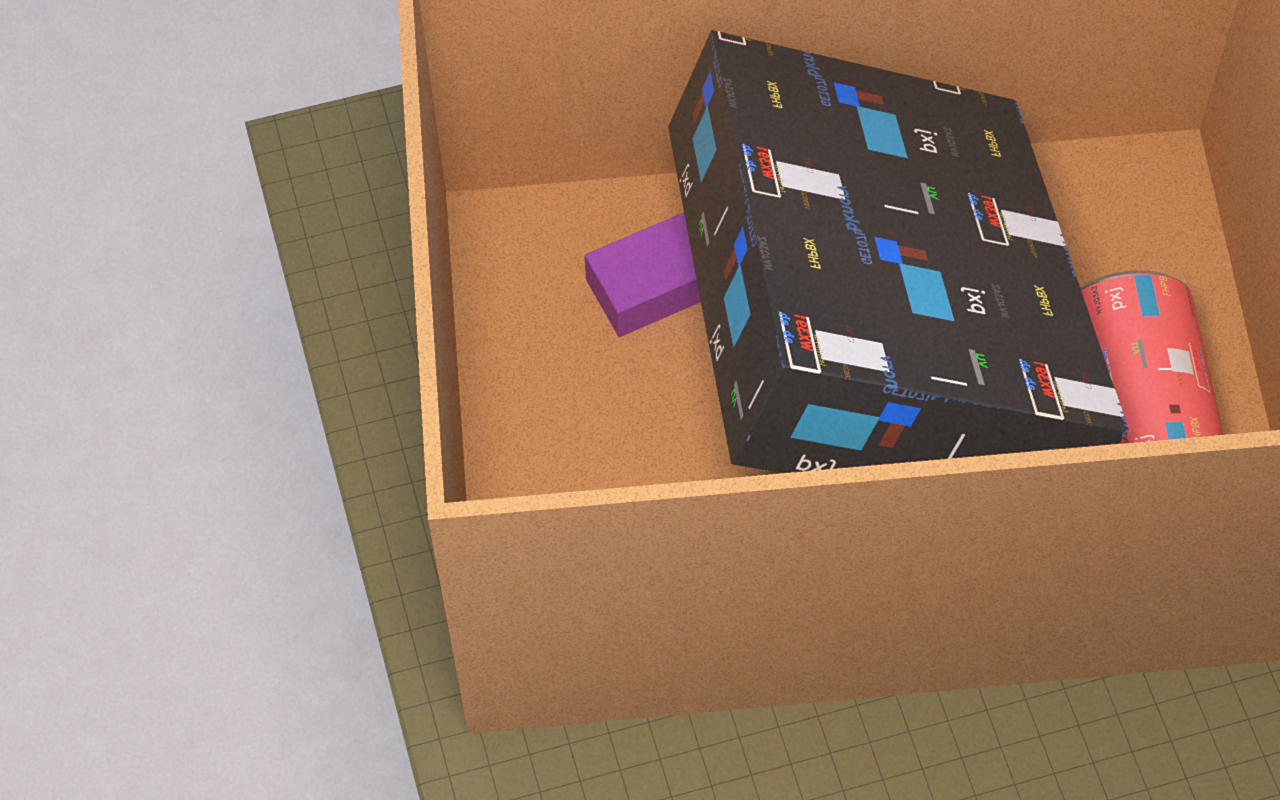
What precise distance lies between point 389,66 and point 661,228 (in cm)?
110.5

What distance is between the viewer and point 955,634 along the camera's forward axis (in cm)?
116.3

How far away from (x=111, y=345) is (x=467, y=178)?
96.2cm

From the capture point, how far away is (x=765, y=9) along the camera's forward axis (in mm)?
1242

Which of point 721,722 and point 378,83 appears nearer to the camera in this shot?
point 721,722

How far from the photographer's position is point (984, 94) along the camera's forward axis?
127.0 cm

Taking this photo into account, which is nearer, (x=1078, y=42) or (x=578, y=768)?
(x=578, y=768)

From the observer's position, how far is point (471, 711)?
3.902ft

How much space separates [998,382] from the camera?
1107 millimetres

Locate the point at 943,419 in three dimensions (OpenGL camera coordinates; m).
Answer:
(0.125, -0.008, -1.097)

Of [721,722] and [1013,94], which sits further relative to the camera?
[1013,94]

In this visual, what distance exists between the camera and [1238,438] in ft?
3.385

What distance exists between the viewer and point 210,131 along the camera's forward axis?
2337 mm

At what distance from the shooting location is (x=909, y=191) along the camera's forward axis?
1.188m

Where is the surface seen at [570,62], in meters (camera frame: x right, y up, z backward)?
(-0.033, 0.160, -1.264)

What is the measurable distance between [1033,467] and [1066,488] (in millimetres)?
26

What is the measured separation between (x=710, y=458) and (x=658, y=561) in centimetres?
21.0
